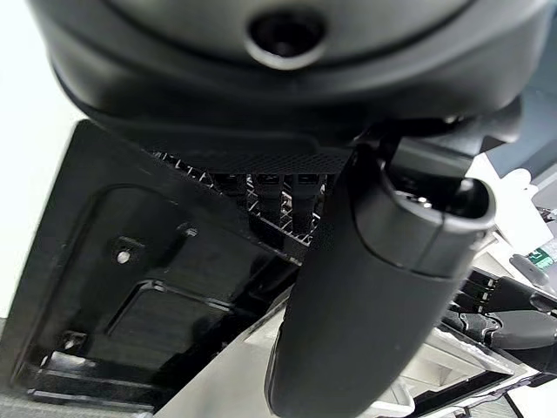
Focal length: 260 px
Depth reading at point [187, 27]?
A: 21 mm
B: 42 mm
B
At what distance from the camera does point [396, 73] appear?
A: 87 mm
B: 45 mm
B
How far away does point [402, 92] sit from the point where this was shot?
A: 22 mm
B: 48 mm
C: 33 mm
B
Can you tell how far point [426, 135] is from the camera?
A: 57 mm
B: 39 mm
A
